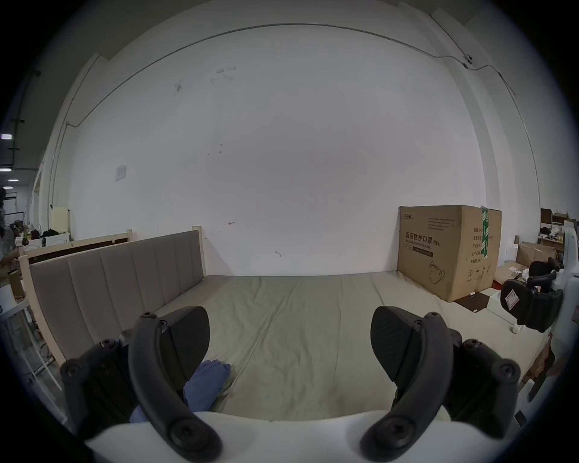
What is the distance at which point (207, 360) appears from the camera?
380mm

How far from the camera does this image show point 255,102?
3.555ft

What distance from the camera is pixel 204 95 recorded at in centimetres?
108.5

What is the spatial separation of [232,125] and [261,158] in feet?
1.270

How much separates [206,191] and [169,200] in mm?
360

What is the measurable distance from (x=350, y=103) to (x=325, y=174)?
66.9 centimetres

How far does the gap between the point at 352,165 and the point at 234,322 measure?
1180 mm

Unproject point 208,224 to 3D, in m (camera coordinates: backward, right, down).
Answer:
(-1.179, -0.600, -0.056)

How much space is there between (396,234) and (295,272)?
809mm

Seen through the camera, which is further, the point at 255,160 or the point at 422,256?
the point at 255,160

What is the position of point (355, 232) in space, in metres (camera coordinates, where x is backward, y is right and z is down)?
(-1.150, 0.465, 0.004)

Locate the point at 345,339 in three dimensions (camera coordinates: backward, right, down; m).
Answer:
(-0.494, 0.189, 0.368)

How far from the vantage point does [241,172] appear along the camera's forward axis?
1140 millimetres

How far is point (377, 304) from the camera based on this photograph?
70.4 cm

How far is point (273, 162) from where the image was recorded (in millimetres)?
1126

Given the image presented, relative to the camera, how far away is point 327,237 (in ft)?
3.806

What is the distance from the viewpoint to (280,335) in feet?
1.797

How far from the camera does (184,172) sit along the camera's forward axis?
114.9 cm

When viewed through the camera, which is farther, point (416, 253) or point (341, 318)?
point (416, 253)

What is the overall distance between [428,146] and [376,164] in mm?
589

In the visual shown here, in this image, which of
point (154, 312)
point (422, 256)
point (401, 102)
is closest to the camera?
point (154, 312)

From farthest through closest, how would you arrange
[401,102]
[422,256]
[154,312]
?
[401,102]
[422,256]
[154,312]
